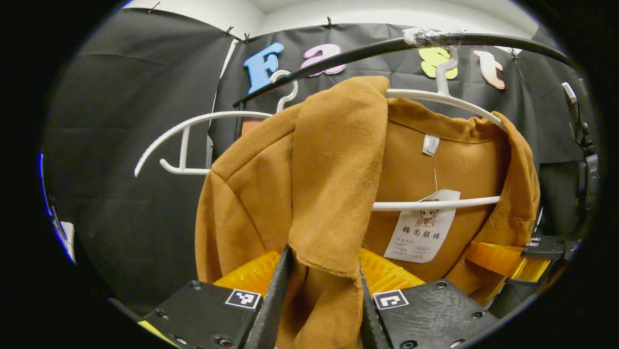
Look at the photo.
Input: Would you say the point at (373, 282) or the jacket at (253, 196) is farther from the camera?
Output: jacket at (253, 196)
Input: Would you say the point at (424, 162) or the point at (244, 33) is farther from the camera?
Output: point at (244, 33)
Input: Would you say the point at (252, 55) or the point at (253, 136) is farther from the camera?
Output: point at (252, 55)
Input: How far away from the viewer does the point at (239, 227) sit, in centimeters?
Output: 12.1
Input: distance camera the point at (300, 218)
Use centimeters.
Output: 11.0
